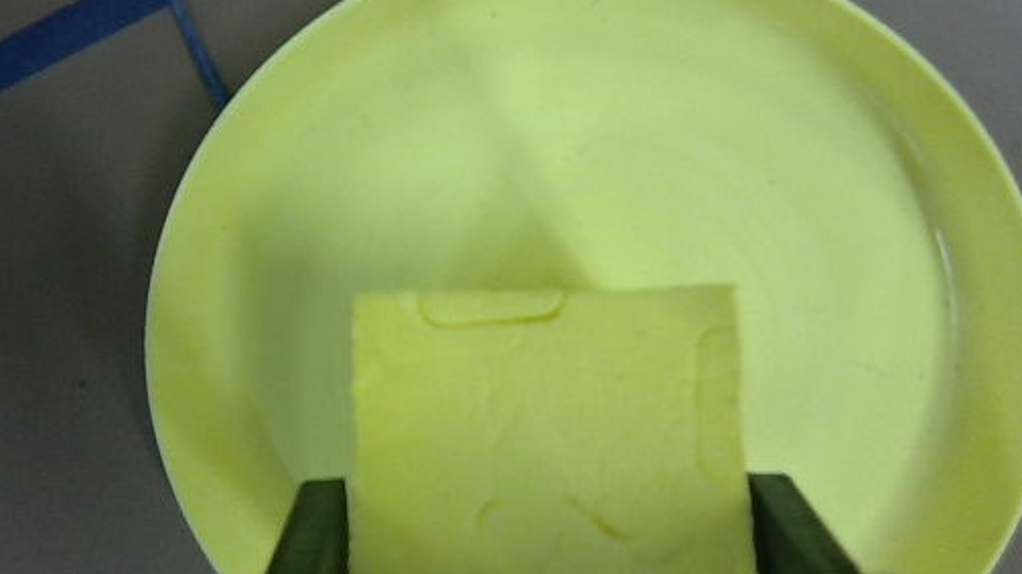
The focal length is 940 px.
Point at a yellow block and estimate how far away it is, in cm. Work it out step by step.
Pixel: (546, 495)
Endpoints: (355, 476), (745, 476)
Size in pixels = 745 − 355 = 390 px
Real size ≈ 5.8 cm
Distance from the camera = focal length × real size / size in pixels = 940 × 5.8 / 390 = 14.0 cm
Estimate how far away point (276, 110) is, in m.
0.198
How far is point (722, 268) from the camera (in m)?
0.206
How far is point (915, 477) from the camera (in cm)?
21.0
